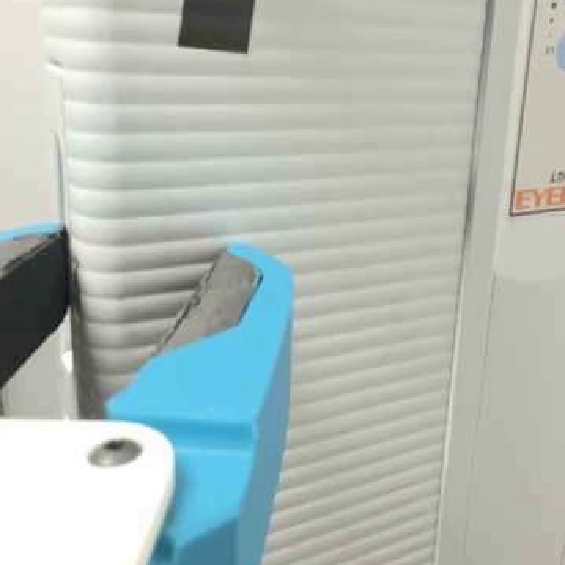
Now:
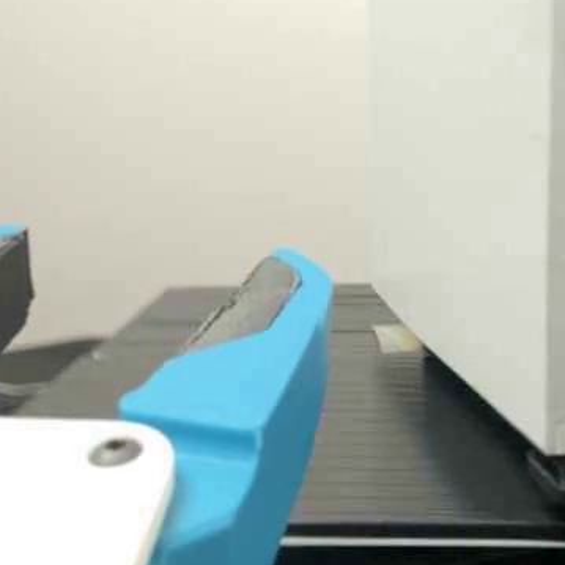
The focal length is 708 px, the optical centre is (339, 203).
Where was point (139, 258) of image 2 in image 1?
out of view
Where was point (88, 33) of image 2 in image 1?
out of view
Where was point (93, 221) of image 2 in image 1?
out of view
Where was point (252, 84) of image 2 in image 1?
out of view
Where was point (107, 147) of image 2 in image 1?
out of view
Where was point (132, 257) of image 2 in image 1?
out of view
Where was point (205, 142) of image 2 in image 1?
out of view
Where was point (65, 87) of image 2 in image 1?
out of view
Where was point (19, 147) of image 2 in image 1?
out of view
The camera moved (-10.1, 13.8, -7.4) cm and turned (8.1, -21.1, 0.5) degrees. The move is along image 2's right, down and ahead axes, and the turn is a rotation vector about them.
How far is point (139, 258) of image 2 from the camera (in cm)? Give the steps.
Match in image 1: out of view, so can't triangulate
Depth ≈ 84.5 cm
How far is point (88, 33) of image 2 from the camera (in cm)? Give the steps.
Match in image 1: out of view, so can't triangulate
Depth ≈ 81.4 cm
